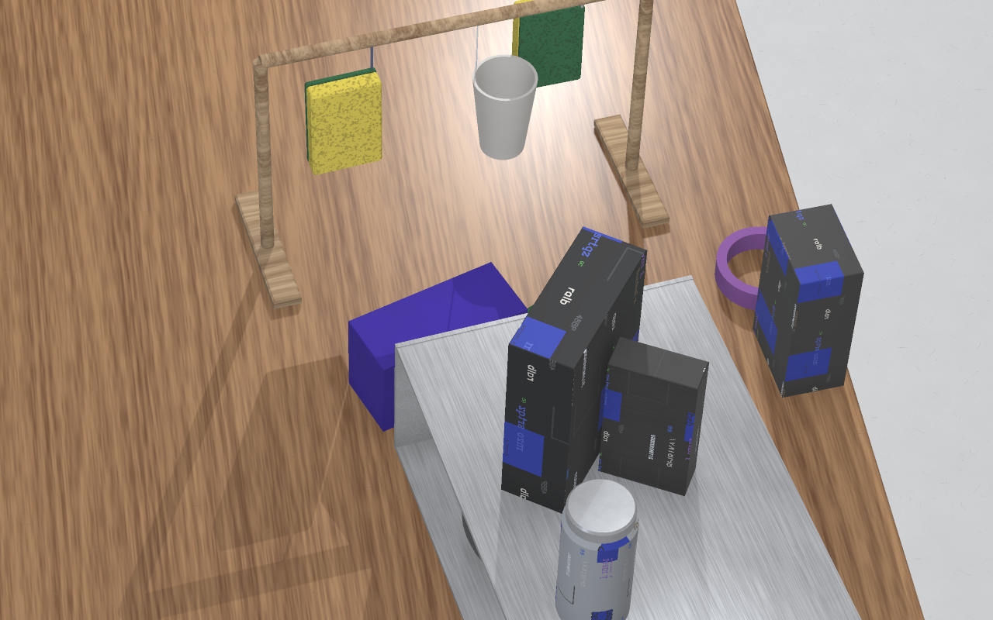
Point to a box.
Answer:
(652, 415)

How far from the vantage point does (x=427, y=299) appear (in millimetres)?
3039

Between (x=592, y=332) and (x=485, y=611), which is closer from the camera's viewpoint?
(x=592, y=332)

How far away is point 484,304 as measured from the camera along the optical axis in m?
3.037

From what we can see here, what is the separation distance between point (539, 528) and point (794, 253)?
1.359 feet

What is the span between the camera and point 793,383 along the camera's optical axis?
308.2cm

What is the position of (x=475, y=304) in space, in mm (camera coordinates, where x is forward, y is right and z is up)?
(3037, -20, 5)

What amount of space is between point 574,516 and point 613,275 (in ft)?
0.768

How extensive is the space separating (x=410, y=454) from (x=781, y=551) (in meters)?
0.434

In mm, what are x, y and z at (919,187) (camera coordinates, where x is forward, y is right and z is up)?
(4426, 612, 177)

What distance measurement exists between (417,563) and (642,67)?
1.921ft

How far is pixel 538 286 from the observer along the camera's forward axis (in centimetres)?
318.5

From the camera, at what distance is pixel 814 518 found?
2.998m

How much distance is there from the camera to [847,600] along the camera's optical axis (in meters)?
2.740

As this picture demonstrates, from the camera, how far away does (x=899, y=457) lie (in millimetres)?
4098

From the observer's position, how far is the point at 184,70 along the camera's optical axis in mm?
3378

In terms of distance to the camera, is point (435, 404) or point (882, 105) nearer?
point (435, 404)

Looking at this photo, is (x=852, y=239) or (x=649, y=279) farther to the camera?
(x=852, y=239)
